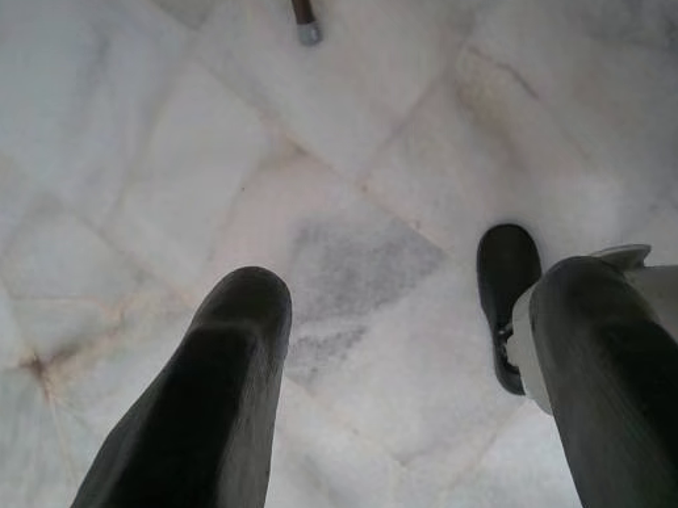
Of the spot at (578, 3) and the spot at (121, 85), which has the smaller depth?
the spot at (578, 3)
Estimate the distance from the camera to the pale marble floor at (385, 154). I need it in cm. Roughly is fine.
roughly 61 cm
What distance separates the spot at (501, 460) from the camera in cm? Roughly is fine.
roughly 61 cm
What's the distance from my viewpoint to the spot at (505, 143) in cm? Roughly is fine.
roughly 59 cm
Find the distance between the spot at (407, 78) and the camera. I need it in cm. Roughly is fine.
roughly 61 cm
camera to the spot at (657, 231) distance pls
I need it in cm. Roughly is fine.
roughly 56 cm
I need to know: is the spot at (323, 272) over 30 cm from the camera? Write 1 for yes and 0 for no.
1
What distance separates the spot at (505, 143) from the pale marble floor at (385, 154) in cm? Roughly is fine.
roughly 13 cm
